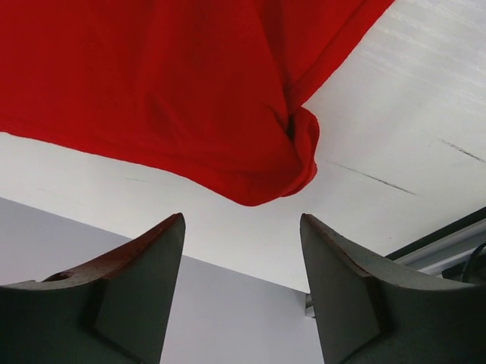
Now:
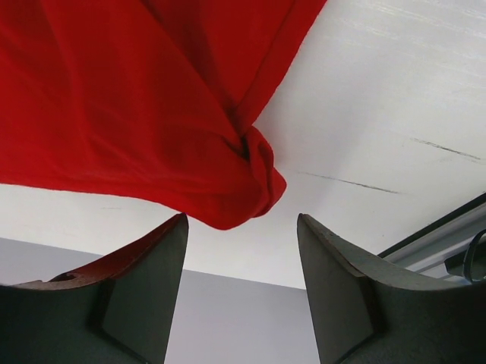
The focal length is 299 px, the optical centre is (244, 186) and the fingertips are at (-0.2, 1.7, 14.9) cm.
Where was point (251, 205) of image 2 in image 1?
[283, 184]
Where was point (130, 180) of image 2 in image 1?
[167, 149]
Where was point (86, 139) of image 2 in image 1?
[143, 99]
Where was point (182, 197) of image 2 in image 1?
[212, 173]
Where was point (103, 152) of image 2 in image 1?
[156, 114]
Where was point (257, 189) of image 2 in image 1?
[296, 167]
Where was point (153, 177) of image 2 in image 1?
[193, 148]
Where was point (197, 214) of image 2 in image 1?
[223, 191]
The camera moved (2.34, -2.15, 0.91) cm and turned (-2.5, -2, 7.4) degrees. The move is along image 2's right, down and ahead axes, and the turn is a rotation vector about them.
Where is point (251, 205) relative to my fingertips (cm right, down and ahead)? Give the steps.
Match in image 1: (283, 184)
Lens distortion: small
Without the rotation = (283, 184) rotated by (2.5, 2, -7.4) degrees = (292, 165)
Disparity in x = 292 - 251 = 41 px
Pixels from centre = 292 - 244 = 48 px
Depth = (focal length * move right - pixels from centre * move ahead) / disparity = (299 * 2.34 - 48 * 0.91) / 41 = (699.66 - 43.68) / 41 = 655.98 / 41 = 16.0 cm
Right of the camera = (x - centre x) * depth / focal length = (251 - 244) * 16.0 / 299 = 0.4 cm
Down from the camera = (y - centre y) * depth / focal length = (205 - 186) * 16.0 / 299 = 1.0 cm
From the fingertips = (right, down, depth) - fingertips = (0.4, 1.0, 16.0) - (-0.2, 1.7, 14.9) = (0.6, -0.7, 1.1) cm
Between the fingers? maybe
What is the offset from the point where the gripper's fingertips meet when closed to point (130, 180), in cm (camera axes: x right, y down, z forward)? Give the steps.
Match in image 1: (167, 149)
Lens distortion: small
Without the rotation = (167, 149) rotated by (2.5, 2, -7.4) degrees = (173, 146)
Disparity in x = 173 - 130 = 43 px
Pixels from centre = 173 - 244 = -71 px
Depth = (focal length * move right - pixels from centre * move ahead) / disparity = (299 * 2.34 - (-71) * 0.91) / 43 = (699.66 - (-64.61)) / 43 = 764.27 / 43 = 17.8 cm
Right of the camera = (x - centre x) * depth / focal length = (130 - 244) * 17.8 / 299 = -6.8 cm
Down from the camera = (y - centre y) * depth / focal length = (180 - 186) * 17.8 / 299 = -0.4 cm
From the fingertips = (right, down, depth) - fingertips = (-6.8, -0.4, 17.8) - (-0.2, 1.7, 14.9) = (-6.6, -2.1, 2.9) cm
Between the fingers? no
